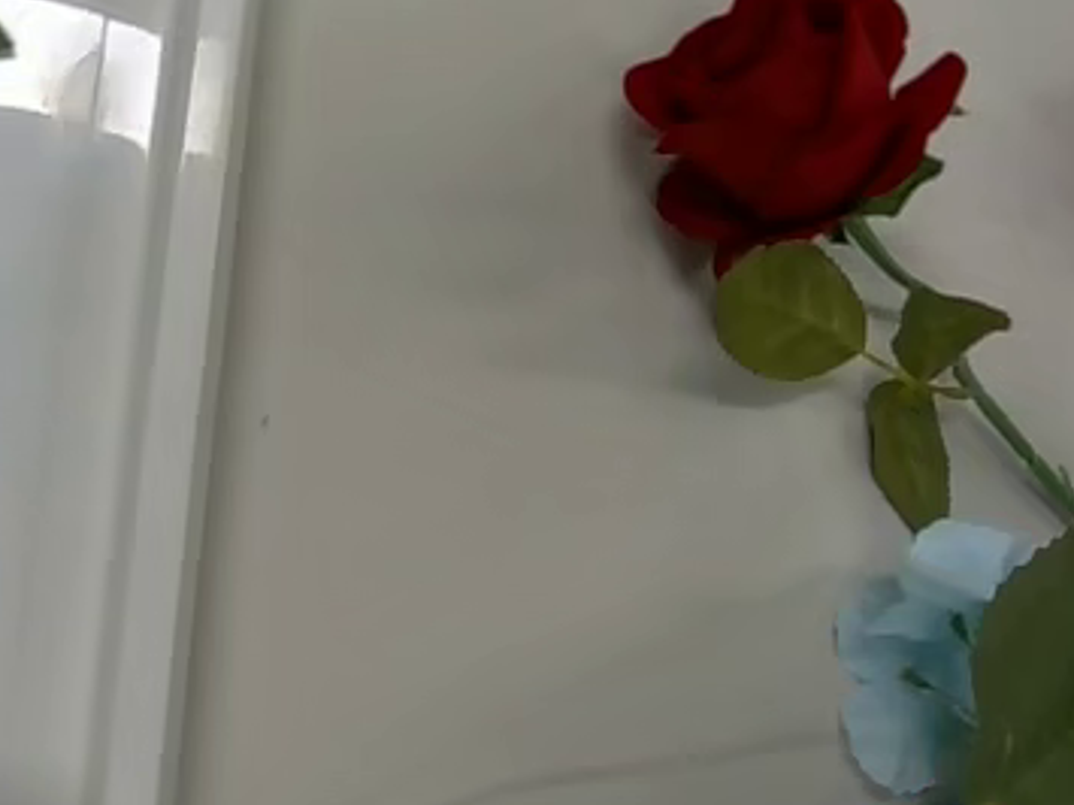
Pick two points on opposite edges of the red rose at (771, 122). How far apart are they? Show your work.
True size ≈ 9.0 cm
Opposite edges: (660, 213), (902, 16)
Size in pixels = √((902 - 660)² + (213 - 16)²) = 312 px
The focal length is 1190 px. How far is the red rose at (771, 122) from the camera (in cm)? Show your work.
Distance from the camera = focal length · true size / size in pixels = 1190 · 9.0 / 312 = 34.3 cm
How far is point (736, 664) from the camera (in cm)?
36.4
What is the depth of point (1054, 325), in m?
0.42
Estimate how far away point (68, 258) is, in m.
0.31
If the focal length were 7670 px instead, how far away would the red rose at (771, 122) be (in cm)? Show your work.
Distance from the camera = focal length · true size / size in pixels = 7670 · 9.0 / 312 = 221.2 cm
